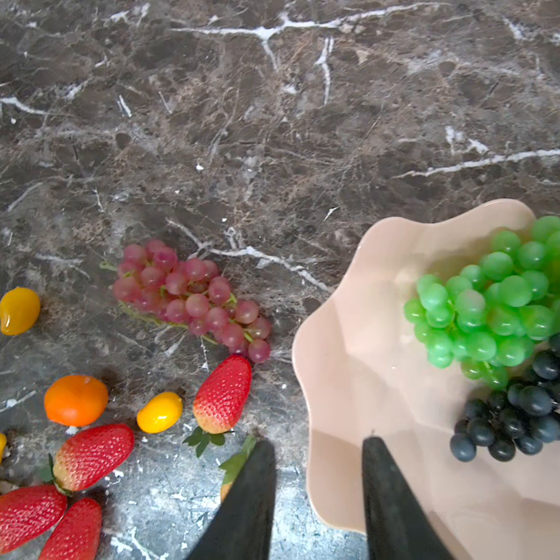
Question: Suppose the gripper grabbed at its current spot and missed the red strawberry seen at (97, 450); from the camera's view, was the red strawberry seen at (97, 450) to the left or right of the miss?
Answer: left

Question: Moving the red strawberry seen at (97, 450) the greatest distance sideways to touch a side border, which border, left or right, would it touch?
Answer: right

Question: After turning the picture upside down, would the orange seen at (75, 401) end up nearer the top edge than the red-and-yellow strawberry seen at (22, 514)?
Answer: no

